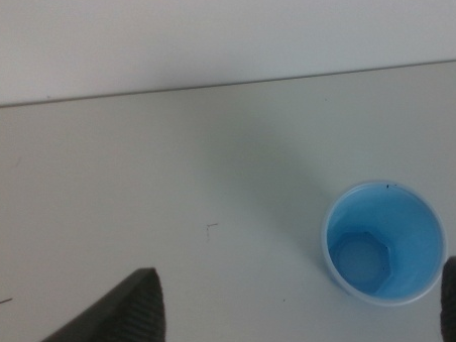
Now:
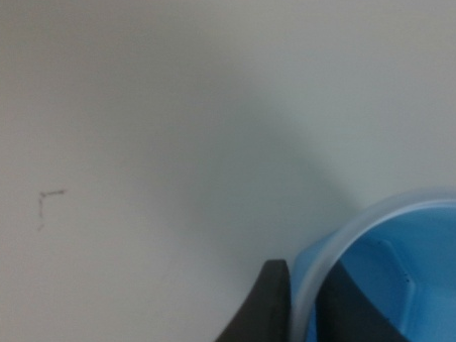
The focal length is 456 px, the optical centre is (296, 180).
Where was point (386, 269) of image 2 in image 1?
[381, 263]
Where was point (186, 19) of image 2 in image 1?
[270, 149]
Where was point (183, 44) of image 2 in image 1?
[269, 161]
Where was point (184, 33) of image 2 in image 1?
[270, 156]
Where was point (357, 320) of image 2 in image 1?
on the gripper
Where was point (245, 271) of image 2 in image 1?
[307, 268]
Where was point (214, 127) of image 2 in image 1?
[287, 199]
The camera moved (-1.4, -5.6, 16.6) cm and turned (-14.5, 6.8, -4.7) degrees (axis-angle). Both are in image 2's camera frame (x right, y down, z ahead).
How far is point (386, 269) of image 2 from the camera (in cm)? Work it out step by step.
Same point in image 1: (381, 263)
Lens distortion: small
Without the rotation = (381, 263) rotated by (14.5, -6.8, 4.7) degrees = (323, 151)
Disparity in y = 151 - 269 = -118 px
Pixels from centre = 151 - 180 = -29 px
Depth = (focal length × move down - pixels from centre × move ahead) / disparity = (456 × (-5.6) - (-29) × 16.6) / (-118) = (-2553.6 - (-481.4)) / (-118) = -2072.2 / (-118) = 17.6 cm
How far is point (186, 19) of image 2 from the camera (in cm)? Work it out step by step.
Same point in image 1: (270, 149)
Lens distortion: small
Without the rotation = (270, 149) rotated by (14.5, -6.8, 4.7) degrees = (220, 23)
Disparity in x = 220 - 186 = 34 px
Pixels from centre = 220 - 296 = -76 px
Depth = (focal length × move right - pixels from centre × move ahead) / disparity = (456 × (-1.4) - (-76) × 16.6) / 34 = (-638.4 - (-1261.6)) / 34 = 623.2 / 34 = 18.3 cm
